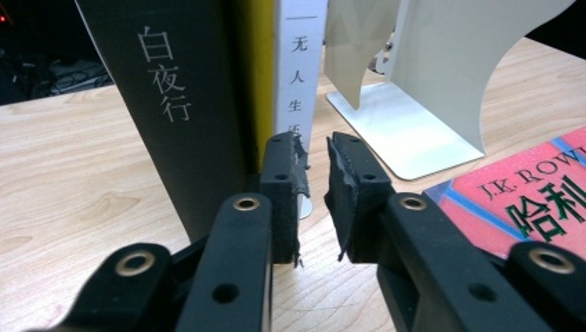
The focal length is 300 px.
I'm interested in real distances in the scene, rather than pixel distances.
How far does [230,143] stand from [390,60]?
25.7 centimetres

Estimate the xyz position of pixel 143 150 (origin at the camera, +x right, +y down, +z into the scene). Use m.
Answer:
(-0.129, -0.014, 0.257)

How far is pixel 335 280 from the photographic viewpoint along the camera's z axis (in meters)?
0.175

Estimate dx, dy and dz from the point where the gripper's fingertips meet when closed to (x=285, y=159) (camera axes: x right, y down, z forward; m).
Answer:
(-0.012, -0.004, -0.022)

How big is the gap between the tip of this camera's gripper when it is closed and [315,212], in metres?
0.104

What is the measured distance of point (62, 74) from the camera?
1585 millimetres

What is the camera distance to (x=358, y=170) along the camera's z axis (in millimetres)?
86

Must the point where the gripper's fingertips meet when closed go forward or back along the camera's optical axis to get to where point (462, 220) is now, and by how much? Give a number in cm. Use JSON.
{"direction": "forward", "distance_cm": 3.7}

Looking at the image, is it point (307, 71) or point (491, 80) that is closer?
point (307, 71)

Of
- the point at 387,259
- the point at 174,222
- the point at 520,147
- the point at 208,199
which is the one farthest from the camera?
the point at 520,147

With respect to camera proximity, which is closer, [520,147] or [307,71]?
[307,71]

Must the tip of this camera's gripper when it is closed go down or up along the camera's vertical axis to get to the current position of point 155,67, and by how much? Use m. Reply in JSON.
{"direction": "up", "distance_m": 0.033}

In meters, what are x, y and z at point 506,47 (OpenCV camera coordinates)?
(0.152, -0.084, 0.212)

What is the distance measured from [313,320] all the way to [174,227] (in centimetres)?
10.7

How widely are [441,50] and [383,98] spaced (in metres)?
0.069

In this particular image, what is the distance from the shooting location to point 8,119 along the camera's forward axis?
0.283m

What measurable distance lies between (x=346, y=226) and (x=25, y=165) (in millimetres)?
277

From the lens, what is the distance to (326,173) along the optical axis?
0.780 feet

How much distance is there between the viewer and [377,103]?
307mm

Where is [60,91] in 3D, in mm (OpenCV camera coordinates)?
(-1148, -366, 1465)

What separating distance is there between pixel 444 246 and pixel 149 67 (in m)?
0.095

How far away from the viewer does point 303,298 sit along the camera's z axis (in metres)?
0.168

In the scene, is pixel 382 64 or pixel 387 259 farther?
pixel 382 64

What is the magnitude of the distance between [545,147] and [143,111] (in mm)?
216

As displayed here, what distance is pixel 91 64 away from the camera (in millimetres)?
1664

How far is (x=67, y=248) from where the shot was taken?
0.188 metres

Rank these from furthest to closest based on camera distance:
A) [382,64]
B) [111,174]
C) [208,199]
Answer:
1. [382,64]
2. [111,174]
3. [208,199]
